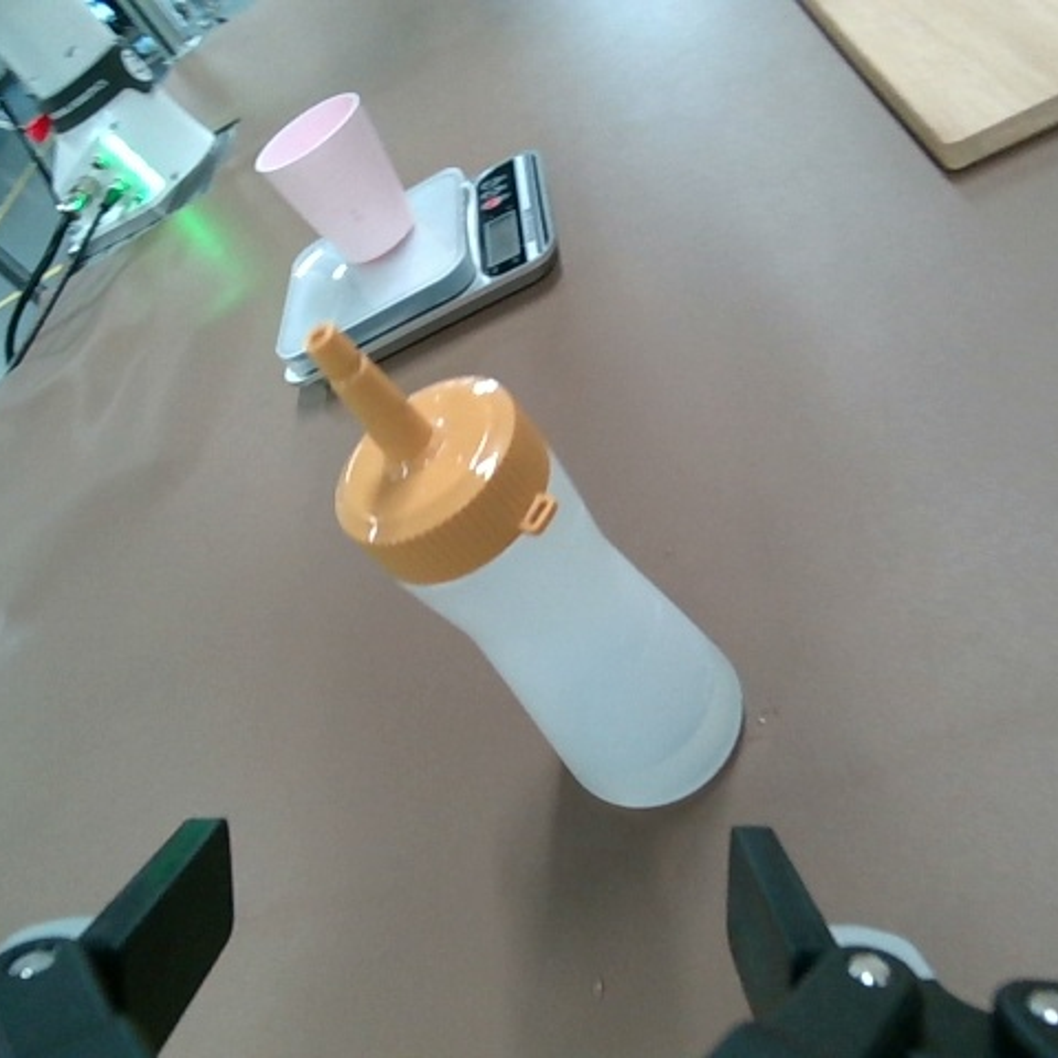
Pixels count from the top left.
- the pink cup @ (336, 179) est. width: 2.7 inches
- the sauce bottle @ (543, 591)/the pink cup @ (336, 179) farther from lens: the pink cup
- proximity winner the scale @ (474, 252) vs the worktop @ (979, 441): the worktop
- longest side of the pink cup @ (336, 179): 4.1 inches
